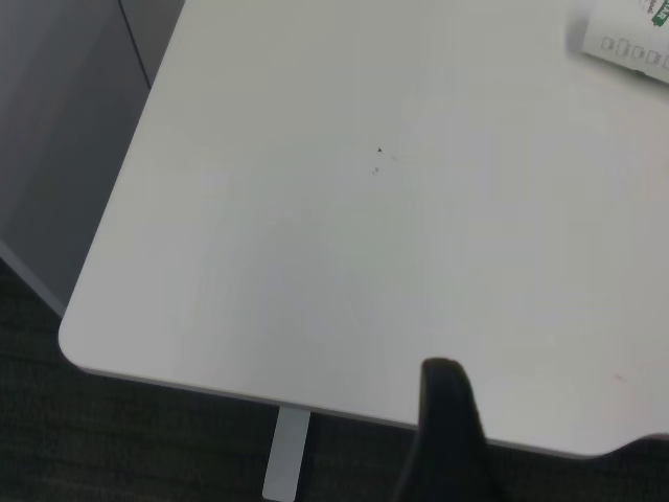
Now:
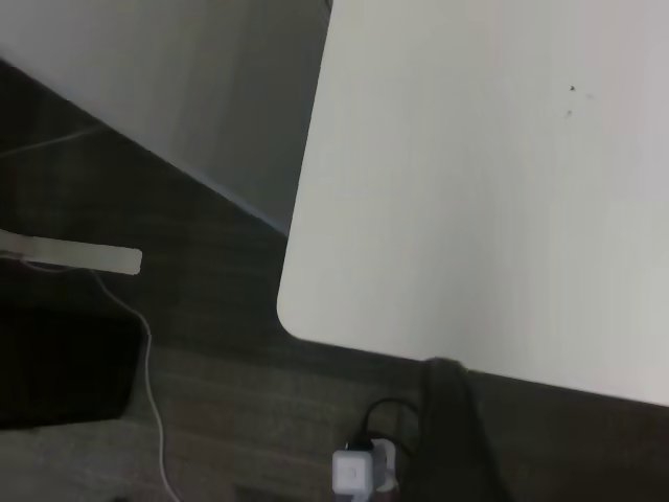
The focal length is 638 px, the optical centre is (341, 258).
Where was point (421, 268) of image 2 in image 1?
[231, 295]
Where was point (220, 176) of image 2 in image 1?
[14, 242]
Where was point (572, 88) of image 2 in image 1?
[379, 149]
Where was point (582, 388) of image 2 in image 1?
[384, 417]
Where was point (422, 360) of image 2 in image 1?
[222, 390]
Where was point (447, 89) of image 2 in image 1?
[271, 136]
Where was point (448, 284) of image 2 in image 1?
[258, 313]
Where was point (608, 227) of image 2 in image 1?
[411, 266]
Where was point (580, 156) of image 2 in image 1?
[388, 204]
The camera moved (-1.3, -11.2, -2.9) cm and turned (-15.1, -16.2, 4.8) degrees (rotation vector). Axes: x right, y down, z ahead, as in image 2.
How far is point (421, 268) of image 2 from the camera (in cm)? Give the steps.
In image 1: (231, 295)
Lens distortion: small
With the camera's turn undone = (231, 295) rotated by (15.1, 16.2, -4.8) degrees = (410, 126)
Shift in y = 126 - 268 = -142 px
Pixels from centre = 126 - 258 = -132 px
Depth = (focal length · move down - pixels from centre · move ahead) / shift = (638 · (-11.2) - (-132) · (-2.9)) / (-142) = (-7145.6 - 382.8) / (-142) = -7528.4 / (-142) = 53.0 cm
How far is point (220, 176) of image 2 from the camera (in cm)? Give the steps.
In image 1: (14, 242)
Lens distortion: small
With the camera's turn undone = (14, 242) rotated by (15.1, 16.2, -4.8) degrees = (204, 97)
Shift in y = 97 - 176 = -79 px
Pixels from centre = 97 - 258 = -161 px
Depth = (focal length · move down - pixels from centre · move ahead) / shift = (638 · (-11.2) - (-161) · (-2.9)) / (-79) = (-7145.6 - 466.9) / (-79) = -7612.5 / (-79) = 96.4 cm
